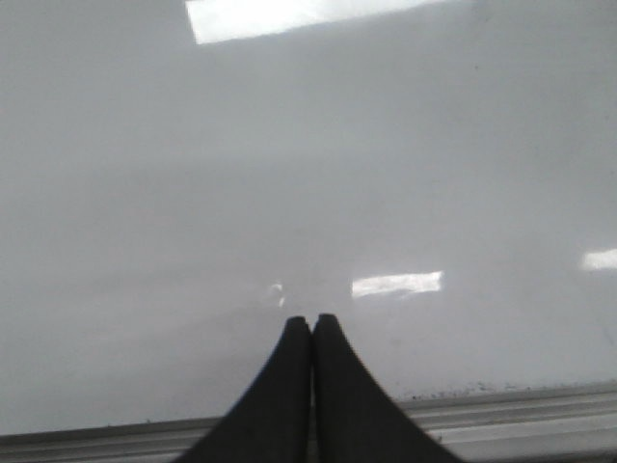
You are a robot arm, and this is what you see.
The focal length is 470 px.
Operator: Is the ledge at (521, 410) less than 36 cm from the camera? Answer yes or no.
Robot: yes
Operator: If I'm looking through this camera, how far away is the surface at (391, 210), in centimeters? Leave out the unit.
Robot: 15.1
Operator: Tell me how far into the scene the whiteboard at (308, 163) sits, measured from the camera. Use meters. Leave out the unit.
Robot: 0.152
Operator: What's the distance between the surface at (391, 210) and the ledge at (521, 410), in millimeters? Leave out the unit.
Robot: 76
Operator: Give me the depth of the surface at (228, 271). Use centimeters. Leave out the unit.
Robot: 15.0
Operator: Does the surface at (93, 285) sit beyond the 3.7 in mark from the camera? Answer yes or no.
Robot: yes
